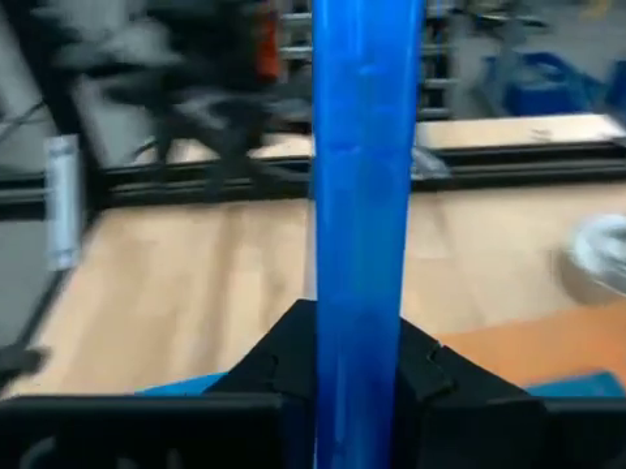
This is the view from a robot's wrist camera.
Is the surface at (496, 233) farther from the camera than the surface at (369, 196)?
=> Yes
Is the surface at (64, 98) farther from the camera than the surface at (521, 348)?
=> Yes
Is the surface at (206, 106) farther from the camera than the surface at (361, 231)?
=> Yes
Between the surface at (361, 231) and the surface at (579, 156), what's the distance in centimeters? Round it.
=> 64 cm
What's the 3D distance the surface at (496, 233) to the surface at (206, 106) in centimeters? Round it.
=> 36 cm
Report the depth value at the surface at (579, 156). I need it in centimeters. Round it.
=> 58 cm
